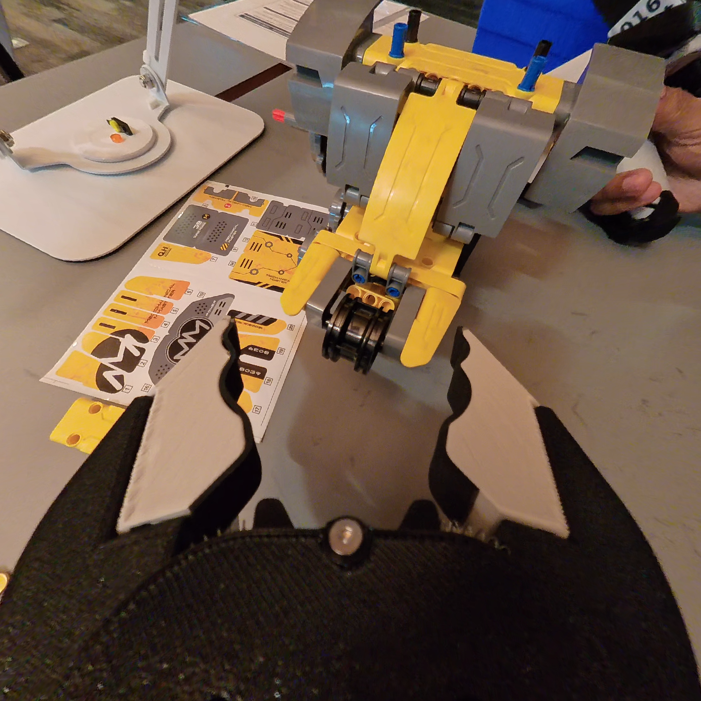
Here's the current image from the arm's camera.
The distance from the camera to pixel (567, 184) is 11cm.
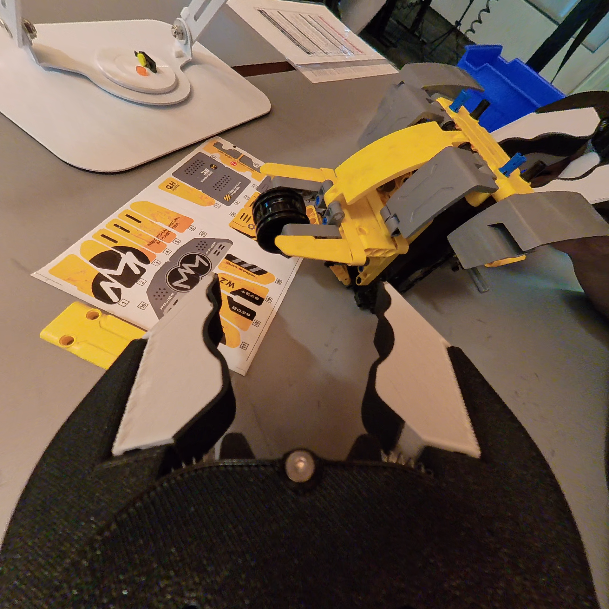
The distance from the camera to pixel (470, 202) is 11cm.
